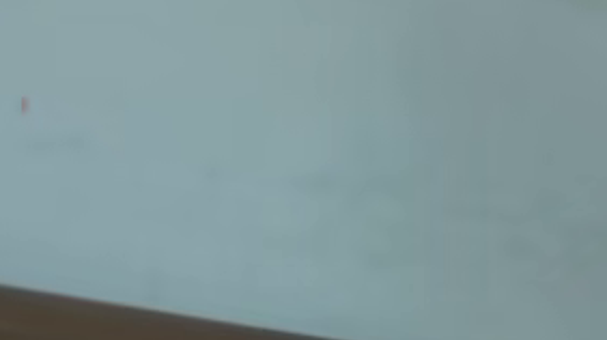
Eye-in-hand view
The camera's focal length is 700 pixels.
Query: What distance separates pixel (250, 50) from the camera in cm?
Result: 60.9
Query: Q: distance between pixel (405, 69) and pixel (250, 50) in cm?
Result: 13.8
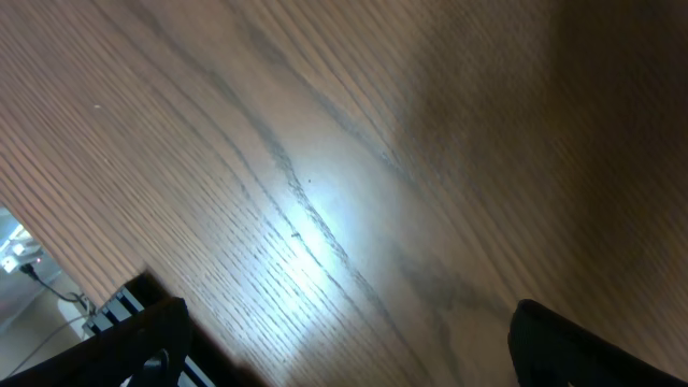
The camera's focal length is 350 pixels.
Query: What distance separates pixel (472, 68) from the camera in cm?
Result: 20.6
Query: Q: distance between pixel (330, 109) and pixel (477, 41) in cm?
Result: 9.6
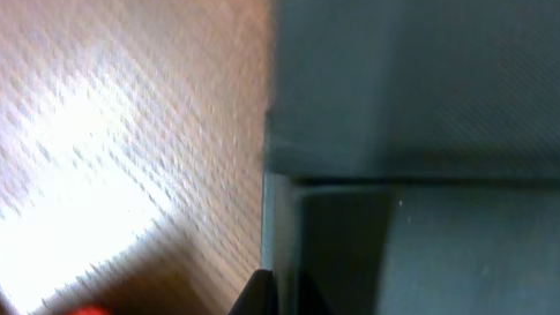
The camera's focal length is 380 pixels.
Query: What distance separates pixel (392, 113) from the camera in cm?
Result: 13.3
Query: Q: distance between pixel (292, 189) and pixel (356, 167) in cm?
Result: 2.5
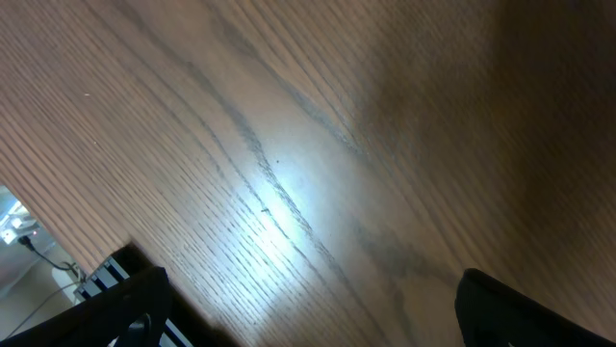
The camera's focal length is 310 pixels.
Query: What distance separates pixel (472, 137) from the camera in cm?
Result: 20.9
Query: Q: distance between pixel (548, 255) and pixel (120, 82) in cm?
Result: 34.1
